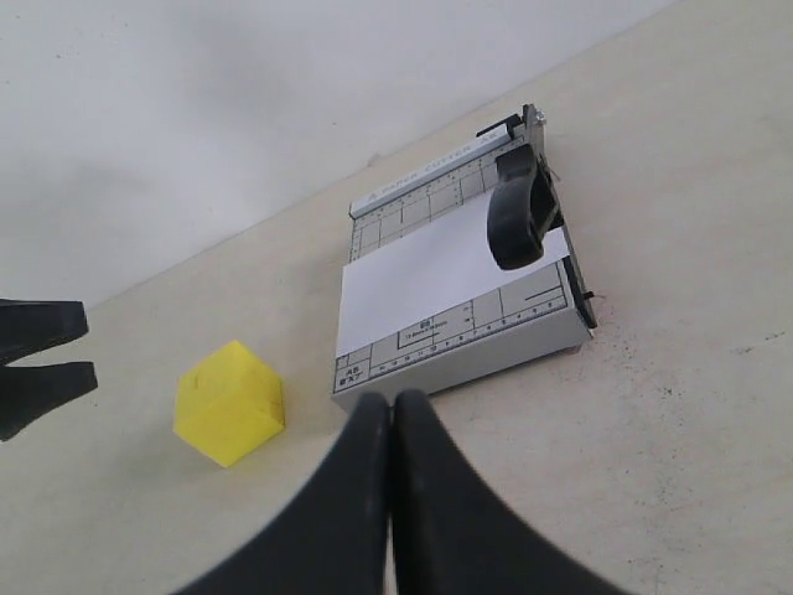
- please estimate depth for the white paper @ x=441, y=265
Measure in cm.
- Looks like 45.2 cm.
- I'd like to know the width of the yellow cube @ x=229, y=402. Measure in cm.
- Looks like 8.9 cm.
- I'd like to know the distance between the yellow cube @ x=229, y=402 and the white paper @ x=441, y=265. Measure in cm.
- 19.0 cm
